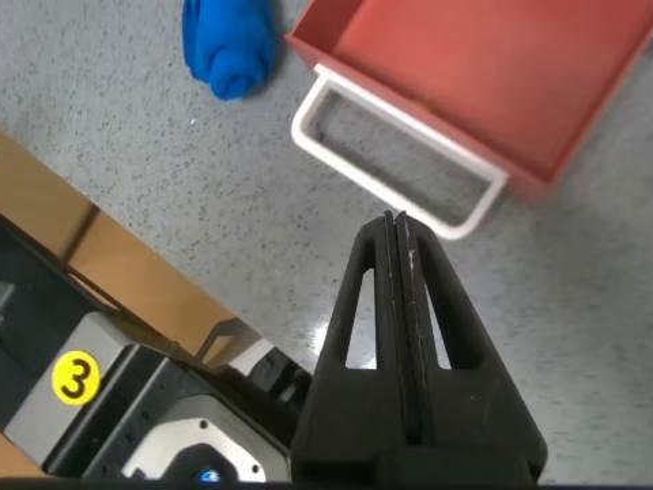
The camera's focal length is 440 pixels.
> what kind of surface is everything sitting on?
it's a grey speckled surface, a bit shiny in places.
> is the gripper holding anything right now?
no, its fingers are closed with nothing visible between them.
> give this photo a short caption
robot gripper above a red drawer
> Estimate depth: the point at <389, 154>.
Around 335 millimetres.
> Work out which of point <8, 121> and point <305, 93> is closer to the camera.
Point <305, 93>.
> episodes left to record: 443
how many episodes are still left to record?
443 episodes
> Which one is more distant from the lens: point <490, 399> or point <212, 428>?
Point <212, 428>.
